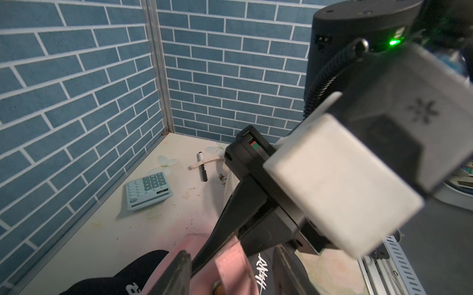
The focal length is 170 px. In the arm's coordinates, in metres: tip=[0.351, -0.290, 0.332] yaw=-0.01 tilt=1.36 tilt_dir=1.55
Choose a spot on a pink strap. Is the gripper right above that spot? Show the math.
Pink strap: at (230, 262)
Where the gripper would land: (231, 253)
Offset right in the picture ~ 0.000 m
Offset up in the picture ~ -0.004 m
Picture right, in the arm's axes = (cos(yaw), sin(yaw)) = (cos(-0.01), sin(-0.01)) = (1.000, -0.010)
Picture up, in the arm's axes = (-sin(yaw), cos(yaw)) = (0.010, 1.000)
Move = offset right * picture right + offset up * picture up = 0.000 * (1.000, -0.010) + (-0.004) * (0.010, 1.000) = (0.000, -0.004) m
Goal = tip + move = (0.351, -0.290) + (0.000, -0.004) = (0.351, -0.294) m
Length of the move = sqrt(0.000**2 + (-0.004)**2) = 0.004 m
Lined up (within 0.02 m)? 0.004 < 0.02, so yes
